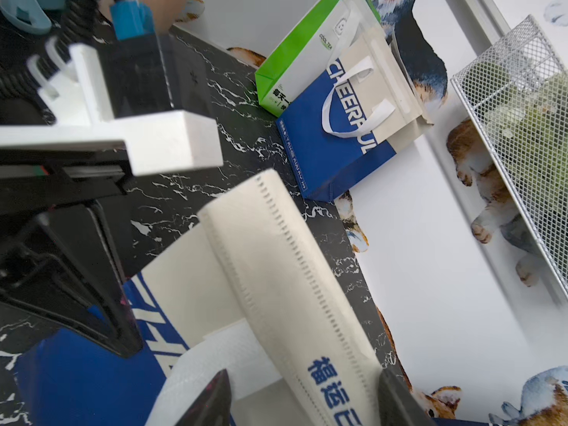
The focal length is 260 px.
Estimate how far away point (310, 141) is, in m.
0.55
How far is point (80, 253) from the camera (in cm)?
12.0
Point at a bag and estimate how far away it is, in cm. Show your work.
Location: (323, 34)
Edge pixels: (293, 29), (326, 64)
Span in the image = sqrt((326 - 293)**2 + (64 - 29)**2) = 48 px
True span ~ 9.7 cm
Distance = focal length * true span / span in the image = 260 * 9.7 / 48 = 52.5 cm
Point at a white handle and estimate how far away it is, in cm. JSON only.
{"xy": [361, 70], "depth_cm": 47.6}
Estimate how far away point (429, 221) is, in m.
0.56
